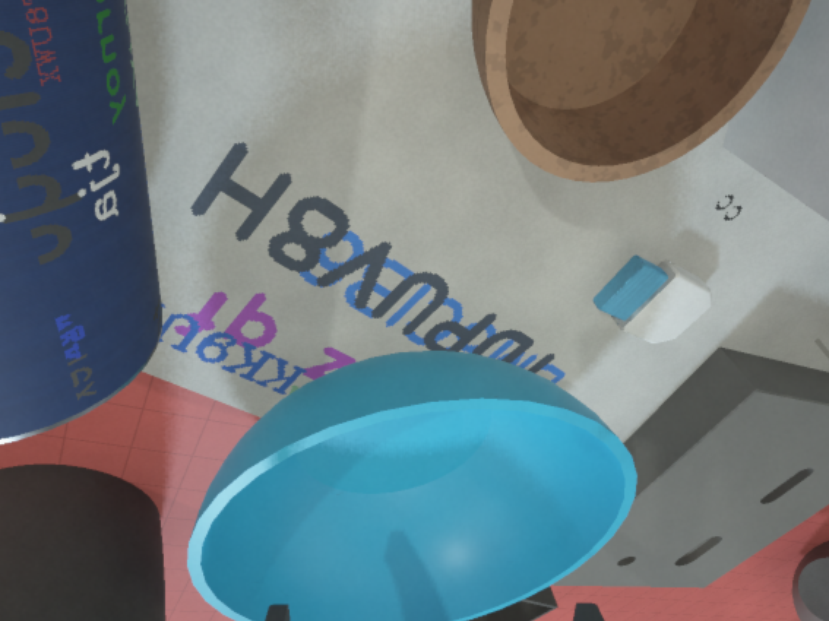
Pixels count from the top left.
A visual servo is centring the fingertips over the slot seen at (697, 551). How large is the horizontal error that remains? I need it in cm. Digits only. 16.0
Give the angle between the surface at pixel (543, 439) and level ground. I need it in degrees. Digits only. 48
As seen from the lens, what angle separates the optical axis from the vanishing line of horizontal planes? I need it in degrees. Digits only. 49
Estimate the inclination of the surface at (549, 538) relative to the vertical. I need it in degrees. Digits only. 21
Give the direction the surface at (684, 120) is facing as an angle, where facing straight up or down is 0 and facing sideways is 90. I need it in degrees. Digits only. 84
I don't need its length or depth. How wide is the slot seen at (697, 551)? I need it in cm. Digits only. 1.0
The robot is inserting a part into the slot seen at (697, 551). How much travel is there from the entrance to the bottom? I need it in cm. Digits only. 0.3
